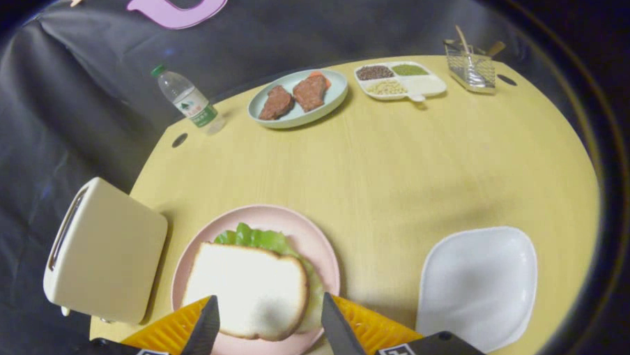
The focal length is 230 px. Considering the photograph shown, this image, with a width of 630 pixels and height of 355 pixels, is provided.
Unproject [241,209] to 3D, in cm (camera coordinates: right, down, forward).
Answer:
(-9.1, 4.5, 27.2)

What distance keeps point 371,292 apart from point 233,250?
0.484 ft

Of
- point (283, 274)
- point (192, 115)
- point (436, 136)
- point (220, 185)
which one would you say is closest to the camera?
point (283, 274)

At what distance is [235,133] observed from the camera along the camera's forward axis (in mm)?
461

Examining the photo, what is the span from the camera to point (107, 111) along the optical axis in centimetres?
53.9

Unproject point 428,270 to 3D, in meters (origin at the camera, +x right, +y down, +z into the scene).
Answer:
(0.114, 0.094, 0.182)

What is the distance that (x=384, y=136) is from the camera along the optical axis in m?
0.33

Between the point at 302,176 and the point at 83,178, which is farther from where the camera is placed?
the point at 83,178

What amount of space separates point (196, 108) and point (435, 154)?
1.510 ft

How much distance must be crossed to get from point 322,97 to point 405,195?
0.27 meters

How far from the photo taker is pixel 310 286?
188 millimetres

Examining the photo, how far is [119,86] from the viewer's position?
529mm

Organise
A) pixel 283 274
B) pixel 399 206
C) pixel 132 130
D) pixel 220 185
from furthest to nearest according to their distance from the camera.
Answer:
pixel 132 130 → pixel 220 185 → pixel 399 206 → pixel 283 274

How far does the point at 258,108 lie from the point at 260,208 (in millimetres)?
294

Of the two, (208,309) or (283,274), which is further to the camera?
(283,274)

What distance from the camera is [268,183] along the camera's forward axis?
32.8cm

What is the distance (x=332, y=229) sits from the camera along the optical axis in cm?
24.9

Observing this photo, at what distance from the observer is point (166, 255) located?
0.936 feet

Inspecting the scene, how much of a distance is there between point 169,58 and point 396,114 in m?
0.66

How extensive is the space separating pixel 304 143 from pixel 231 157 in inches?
5.66

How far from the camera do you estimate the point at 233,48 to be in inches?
20.89

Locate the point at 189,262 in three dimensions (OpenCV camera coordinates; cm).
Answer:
(-15.7, 12.0, 23.6)

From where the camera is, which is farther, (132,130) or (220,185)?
(132,130)
